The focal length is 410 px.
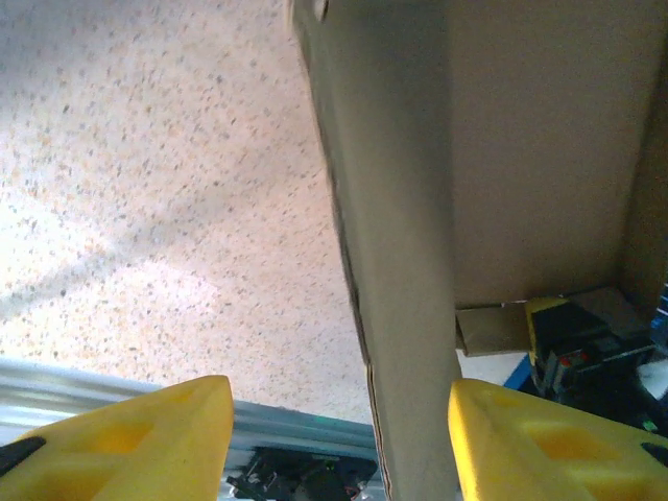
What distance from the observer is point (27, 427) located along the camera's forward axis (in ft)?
1.079

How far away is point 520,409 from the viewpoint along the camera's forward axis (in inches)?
2.86

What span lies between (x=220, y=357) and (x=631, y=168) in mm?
381

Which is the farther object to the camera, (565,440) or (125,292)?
(125,292)

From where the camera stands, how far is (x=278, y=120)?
0.310 metres

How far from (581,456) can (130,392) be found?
14.84 inches

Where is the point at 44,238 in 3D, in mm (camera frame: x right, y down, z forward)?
(-199, -8, 276)

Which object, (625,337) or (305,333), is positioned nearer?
(625,337)

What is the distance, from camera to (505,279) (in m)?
0.371

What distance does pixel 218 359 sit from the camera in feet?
1.255

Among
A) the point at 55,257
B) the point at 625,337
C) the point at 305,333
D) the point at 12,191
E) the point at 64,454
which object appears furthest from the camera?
the point at 305,333

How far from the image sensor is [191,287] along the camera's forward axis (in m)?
0.339

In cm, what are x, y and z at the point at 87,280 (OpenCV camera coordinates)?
(-18.4, 2.3, 30.0)

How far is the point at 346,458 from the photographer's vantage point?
0.533m

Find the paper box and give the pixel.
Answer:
(402, 262)

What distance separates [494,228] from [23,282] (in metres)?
0.362

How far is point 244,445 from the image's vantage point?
44.7cm

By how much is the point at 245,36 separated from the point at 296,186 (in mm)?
117
